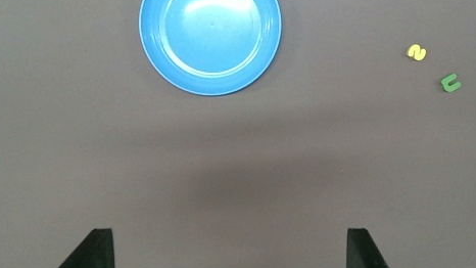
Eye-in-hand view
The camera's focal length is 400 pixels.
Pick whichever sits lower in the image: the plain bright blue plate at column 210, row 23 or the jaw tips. the jaw tips
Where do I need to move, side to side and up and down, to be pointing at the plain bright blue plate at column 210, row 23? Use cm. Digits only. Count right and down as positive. (-5.6, -11.8)
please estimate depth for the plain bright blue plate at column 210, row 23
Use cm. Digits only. 56.8
